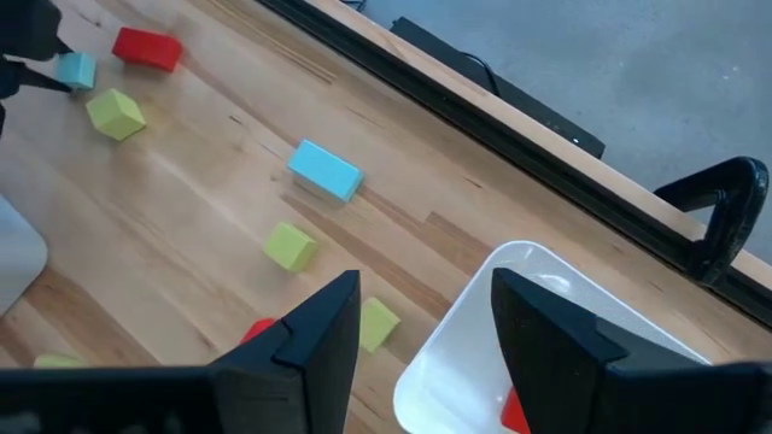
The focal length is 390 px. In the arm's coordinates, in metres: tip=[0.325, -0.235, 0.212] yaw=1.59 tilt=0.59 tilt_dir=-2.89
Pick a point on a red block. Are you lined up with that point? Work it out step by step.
Red block: pixel (142, 47)
Where the gripper would land: (449, 295)
Offset right in the image: about -0.296 m
Offset up in the image: about 0.244 m
Image right, in the arm's axes = (cos(yaw), sin(yaw)) = (cos(1.59), sin(1.59)) = (-0.019, 1.000)
Image up, in the arm's axes = (-sin(yaw), cos(yaw)) = (-1.000, -0.019)
Move = offset right * image right + offset up * image up = -0.296 * (-0.019, 1.000) + 0.244 * (-1.000, -0.019) = (-0.238, -0.301) m
Goal = tip + move = (0.325, -0.235) + (-0.238, -0.301) = (0.087, -0.536) m
Length of the move = sqrt((-0.238)^2 + (-0.301)^2) = 0.384 m
Lined up (within 0.02 m)? 0.384 >= 0.02, so no
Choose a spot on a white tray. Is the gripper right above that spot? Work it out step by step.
White tray: pixel (454, 385)
Where the gripper would land: (449, 295)
Offset right in the image: about 0.002 m
Offset up in the image: about -0.072 m
Image right, in the arm's axes = (cos(yaw), sin(yaw)) = (cos(1.59), sin(1.59)) = (-0.019, 1.000)
Image up, in the arm's axes = (-sin(yaw), cos(yaw)) = (-1.000, -0.019)
Move = offset right * image right + offset up * image up = 0.002 * (-0.019, 1.000) + (-0.072) * (-1.000, -0.019) = (0.072, 0.003) m
Goal = tip + move = (0.325, -0.235) + (0.072, 0.003) = (0.397, -0.232) m
Length of the move = sqrt(0.072^2 + 0.003^2) = 0.072 m
Lined up (within 0.02 m)? 0.072 >= 0.02, so no
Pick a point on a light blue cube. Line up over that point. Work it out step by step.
Light blue cube: pixel (315, 164)
Where the gripper would land: (449, 295)
Offset right in the image: about -0.113 m
Offset up in the image: about 0.112 m
Image right, in the arm's axes = (cos(yaw), sin(yaw)) = (cos(1.59), sin(1.59)) = (-0.019, 1.000)
Image up, in the arm's axes = (-sin(yaw), cos(yaw)) = (-1.000, -0.019)
Move = offset right * image right + offset up * image up = -0.113 * (-0.019, 1.000) + 0.112 * (-1.000, -0.019) = (-0.110, -0.115) m
Goal = tip + move = (0.325, -0.235) + (-0.110, -0.115) = (0.215, -0.350) m
Length of the move = sqrt((-0.110)^2 + (-0.115)^2) = 0.159 m
Lined up before the move (within 0.02 m)? 0.159 >= 0.02, so no
